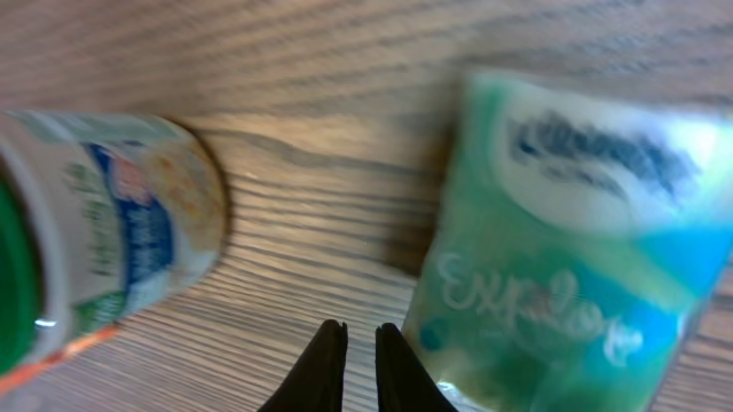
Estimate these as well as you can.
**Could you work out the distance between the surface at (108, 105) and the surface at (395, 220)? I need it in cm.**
12.6 cm

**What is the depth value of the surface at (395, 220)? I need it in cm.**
11.2 cm

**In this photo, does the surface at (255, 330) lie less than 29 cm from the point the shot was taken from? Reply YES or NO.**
YES

